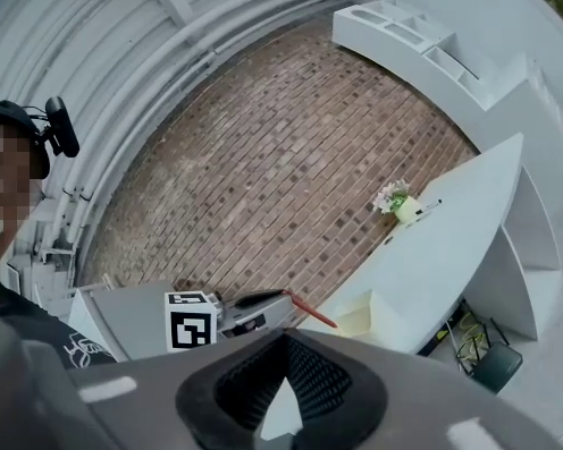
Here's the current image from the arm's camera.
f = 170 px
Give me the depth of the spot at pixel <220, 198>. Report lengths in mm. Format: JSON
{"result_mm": 989}
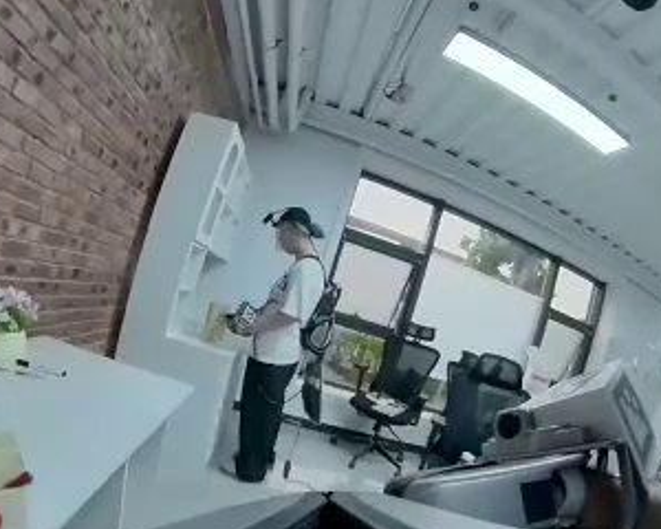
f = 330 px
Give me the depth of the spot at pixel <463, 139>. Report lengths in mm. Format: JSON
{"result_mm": 2783}
